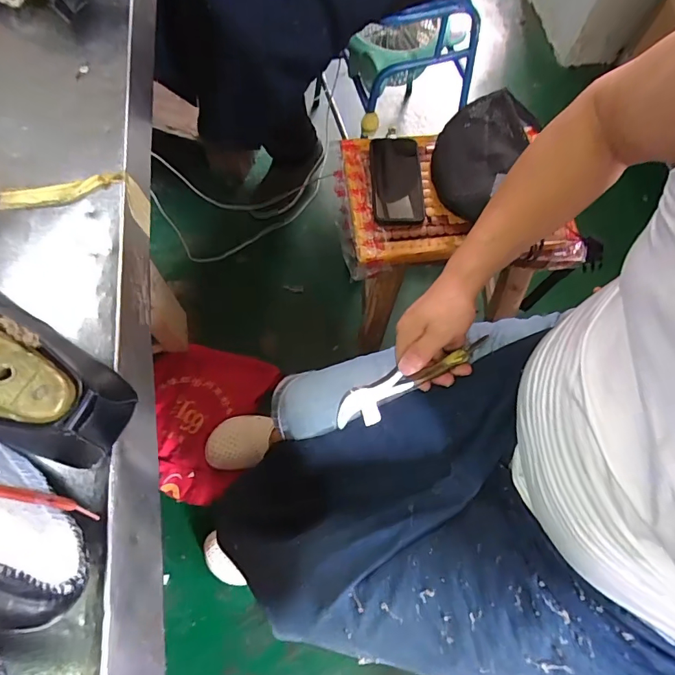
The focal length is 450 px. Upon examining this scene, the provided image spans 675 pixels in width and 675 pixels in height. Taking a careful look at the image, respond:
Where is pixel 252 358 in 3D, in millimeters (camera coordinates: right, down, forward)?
(-197, 49, 1044)

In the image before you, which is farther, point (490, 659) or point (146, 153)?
point (146, 153)

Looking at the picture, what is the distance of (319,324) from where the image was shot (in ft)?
3.659

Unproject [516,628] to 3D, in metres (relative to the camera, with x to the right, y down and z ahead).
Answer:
(0.165, 0.267, 0.413)

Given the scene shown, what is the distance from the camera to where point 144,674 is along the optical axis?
0.293 m

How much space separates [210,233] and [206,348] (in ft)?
1.289

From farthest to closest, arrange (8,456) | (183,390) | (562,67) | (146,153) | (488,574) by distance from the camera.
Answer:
(562,67), (183,390), (146,153), (488,574), (8,456)

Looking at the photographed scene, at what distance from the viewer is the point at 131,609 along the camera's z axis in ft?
0.979

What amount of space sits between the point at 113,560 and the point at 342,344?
839 mm

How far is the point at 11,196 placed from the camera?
15.67 inches

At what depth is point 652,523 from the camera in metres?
0.289

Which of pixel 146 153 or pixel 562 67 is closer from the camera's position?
pixel 146 153

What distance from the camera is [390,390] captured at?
19.31 inches

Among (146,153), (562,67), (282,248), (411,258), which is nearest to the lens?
(411,258)

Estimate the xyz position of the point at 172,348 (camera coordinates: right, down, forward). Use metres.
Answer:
(-0.370, 0.024, 1.007)

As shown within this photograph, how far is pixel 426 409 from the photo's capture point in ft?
1.646

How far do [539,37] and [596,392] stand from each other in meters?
1.417

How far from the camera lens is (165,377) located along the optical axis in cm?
100.7

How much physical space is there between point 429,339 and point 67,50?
1.698ft

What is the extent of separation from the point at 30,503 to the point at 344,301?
89.2cm

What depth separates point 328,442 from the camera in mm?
524

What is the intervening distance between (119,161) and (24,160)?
8.9 centimetres

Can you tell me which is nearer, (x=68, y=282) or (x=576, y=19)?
(x=68, y=282)
